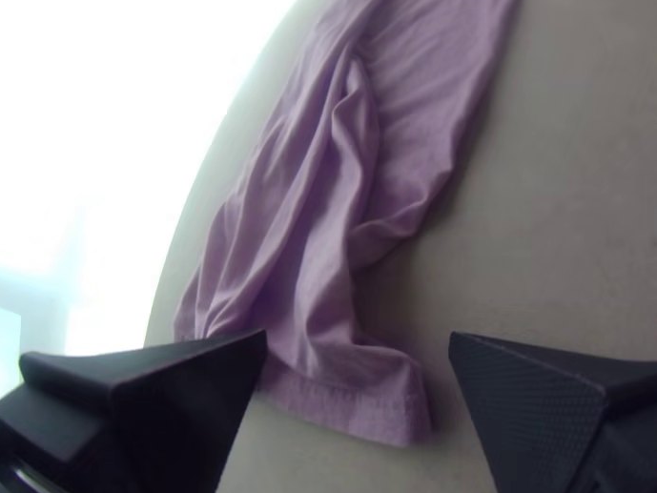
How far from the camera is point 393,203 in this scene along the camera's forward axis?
173 millimetres

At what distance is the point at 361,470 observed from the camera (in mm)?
137

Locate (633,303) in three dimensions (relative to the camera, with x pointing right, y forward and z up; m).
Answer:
(0.111, 0.080, -0.020)

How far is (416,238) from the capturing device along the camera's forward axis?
159mm

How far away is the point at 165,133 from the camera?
1.710 feet

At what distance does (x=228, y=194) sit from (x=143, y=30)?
44.7 cm

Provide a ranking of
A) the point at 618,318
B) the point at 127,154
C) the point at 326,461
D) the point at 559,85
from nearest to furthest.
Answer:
the point at 618,318 < the point at 559,85 < the point at 326,461 < the point at 127,154

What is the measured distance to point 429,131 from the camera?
17.3 cm

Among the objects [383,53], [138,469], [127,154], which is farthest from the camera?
[127,154]

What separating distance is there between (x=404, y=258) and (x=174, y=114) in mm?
546

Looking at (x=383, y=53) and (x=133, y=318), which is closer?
(x=383, y=53)

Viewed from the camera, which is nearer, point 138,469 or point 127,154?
point 138,469

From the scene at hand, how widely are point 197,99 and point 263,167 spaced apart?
39.5 centimetres

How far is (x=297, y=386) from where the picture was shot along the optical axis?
0.183 meters

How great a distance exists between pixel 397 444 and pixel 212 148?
1.385 feet

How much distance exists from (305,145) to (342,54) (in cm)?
9.0

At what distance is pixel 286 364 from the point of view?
19.1cm

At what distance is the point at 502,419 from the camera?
6.9 cm

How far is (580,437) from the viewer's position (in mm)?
39

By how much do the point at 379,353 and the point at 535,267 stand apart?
76 millimetres

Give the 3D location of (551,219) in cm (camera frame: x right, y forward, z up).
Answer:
(9.2, 11.3, 1.2)

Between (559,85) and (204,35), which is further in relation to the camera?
(204,35)

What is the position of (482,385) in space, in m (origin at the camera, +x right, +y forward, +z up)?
(0.045, 0.082, -0.041)
